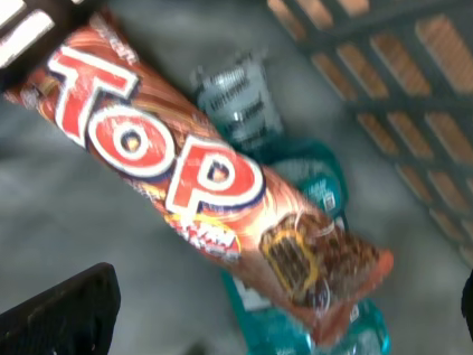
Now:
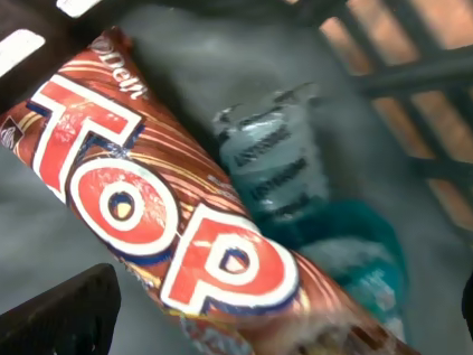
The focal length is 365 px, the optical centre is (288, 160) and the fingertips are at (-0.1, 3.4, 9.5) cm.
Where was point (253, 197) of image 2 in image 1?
[226, 132]
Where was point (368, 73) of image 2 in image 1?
[304, 37]
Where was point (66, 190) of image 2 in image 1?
[85, 134]
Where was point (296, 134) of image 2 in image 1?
[255, 84]
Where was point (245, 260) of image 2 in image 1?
[226, 171]
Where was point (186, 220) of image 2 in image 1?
[180, 147]
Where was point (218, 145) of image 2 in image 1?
[196, 96]
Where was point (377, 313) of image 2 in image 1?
[324, 210]
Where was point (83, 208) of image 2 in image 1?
[100, 146]
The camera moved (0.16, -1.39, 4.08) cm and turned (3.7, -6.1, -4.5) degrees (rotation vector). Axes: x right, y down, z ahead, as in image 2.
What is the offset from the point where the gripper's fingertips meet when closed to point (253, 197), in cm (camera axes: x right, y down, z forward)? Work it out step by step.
Match in image 1: (226, 132)
Lens distortion: small
Without the rotation = (226, 132) rotated by (-3.7, 6.1, 4.5) degrees = (267, 153)
Disparity in y = 153 - 197 = -44 px
Pixels from centre = 153 - 160 = -7 px
Depth = (focal length × move down - pixels from centre × move ahead) / disparity = (365 × (-1.39) - (-7) × 4.08) / (-44) = (-507.35 - (-28.56)) / (-44) = -478.79 / (-44) = 10.9 cm
Right of the camera = (x - centre x) × depth / focal length = (253 - 288) × 10.9 / 365 = -1.0 cm
Down from the camera = (y - centre y) × depth / focal length = (197 - 160) × 10.9 / 365 = 1.1 cm
From the fingertips = (right, down, depth) - fingertips = (-1.0, 1.1, 10.9) - (-0.1, 3.4, 9.5) = (-0.9, -2.3, 1.4) cm
If I closed now, would that point be between the fingertips? no
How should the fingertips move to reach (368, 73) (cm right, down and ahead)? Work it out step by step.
Match in image 1: (304, 37)
Lens distortion: small
Without the rotation = (304, 37) rotated by (-3.7, 6.1, 4.5) degrees = (351, 65)
Disparity in x = 351 - 368 = -17 px
Pixels from centre = 351 - 288 = 63 px
Depth = (focal length × move right - pixels from centre × move ahead) / disparity = (365 × 0.16 - 63 × 4.08) / (-17) = (58.4 - 257.04) / (-17) = -198.64 / (-17) = 11.7 cm
Right of the camera = (x - centre x) × depth / focal length = (368 - 288) × 11.7 / 365 = 2.6 cm
Down from the camera = (y - centre y) × depth / focal length = (73 - 160) × 11.7 / 365 = -2.8 cm
From the fingertips = (right, down, depth) - fingertips = (2.6, -2.8, 11.7) - (-0.1, 3.4, 9.5) = (2.7, -6.2, 2.2) cm
If I closed now, would that point be between the fingertips? no
